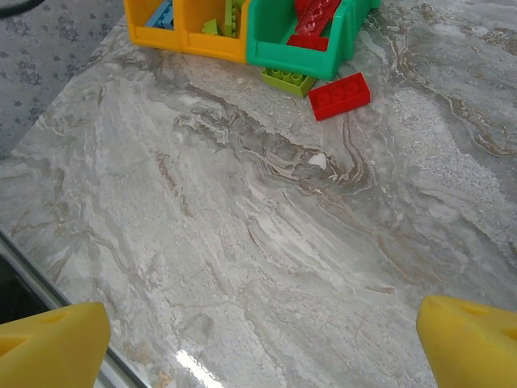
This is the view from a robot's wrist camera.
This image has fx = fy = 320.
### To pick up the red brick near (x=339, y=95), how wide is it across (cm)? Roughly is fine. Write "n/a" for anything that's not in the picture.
4 cm.

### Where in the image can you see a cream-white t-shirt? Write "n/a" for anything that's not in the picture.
n/a

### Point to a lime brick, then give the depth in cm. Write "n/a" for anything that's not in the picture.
(x=288, y=79), 40 cm

